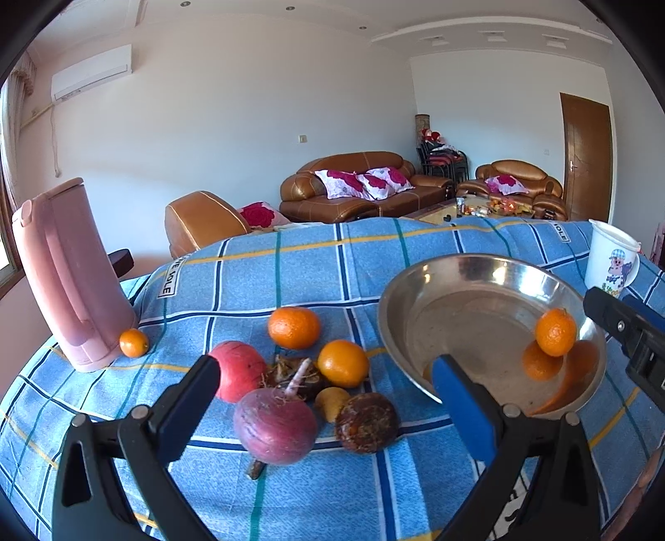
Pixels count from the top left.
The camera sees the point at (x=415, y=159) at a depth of three hundred seventy-six centimetres.
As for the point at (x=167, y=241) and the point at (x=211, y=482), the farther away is the point at (x=167, y=241).
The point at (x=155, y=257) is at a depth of one hundred ninety-four centimetres.
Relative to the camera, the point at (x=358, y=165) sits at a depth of two hundred seventy-four centimetres.
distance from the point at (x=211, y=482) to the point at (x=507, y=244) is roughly forty-two centimetres
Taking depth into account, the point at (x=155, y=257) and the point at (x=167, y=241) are nineteen centimetres apart.
